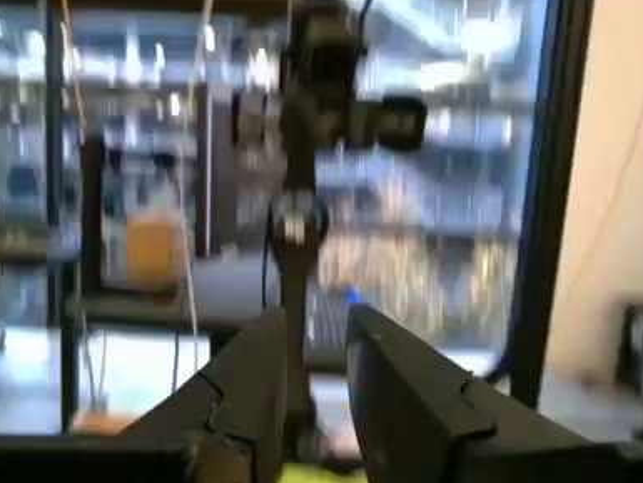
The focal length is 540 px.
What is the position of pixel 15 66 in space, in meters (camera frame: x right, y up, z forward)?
(-1.864, 1.071, 3.088)

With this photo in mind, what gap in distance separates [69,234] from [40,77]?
60.98 inches

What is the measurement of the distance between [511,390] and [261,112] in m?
0.564

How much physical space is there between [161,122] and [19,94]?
887 millimetres

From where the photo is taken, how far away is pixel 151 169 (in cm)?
141.0

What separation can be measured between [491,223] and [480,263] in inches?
10.81

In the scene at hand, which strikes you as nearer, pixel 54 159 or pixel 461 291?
pixel 54 159

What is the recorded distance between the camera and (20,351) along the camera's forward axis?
3176mm

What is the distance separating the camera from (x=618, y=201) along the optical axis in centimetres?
343.5

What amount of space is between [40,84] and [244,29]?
1.290 m

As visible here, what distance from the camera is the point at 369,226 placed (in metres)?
3.615

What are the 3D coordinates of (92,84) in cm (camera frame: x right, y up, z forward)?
(-141.1, 96.8, 317.9)

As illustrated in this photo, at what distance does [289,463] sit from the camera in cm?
83.9

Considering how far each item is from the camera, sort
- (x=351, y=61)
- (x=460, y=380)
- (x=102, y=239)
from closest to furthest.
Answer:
1. (x=460, y=380)
2. (x=351, y=61)
3. (x=102, y=239)

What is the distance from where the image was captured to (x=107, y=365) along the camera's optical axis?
2816mm

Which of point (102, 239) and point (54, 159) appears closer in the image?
point (102, 239)

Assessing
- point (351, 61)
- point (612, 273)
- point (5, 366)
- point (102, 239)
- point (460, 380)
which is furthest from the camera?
point (612, 273)

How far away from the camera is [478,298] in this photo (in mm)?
3740

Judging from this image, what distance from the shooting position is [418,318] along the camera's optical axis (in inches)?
147.10

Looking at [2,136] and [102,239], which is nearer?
[102,239]

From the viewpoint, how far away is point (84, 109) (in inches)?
125.87

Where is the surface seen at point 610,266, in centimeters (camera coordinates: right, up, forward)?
(175.6, -15.1, 349.9)

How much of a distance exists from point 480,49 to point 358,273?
1611 mm
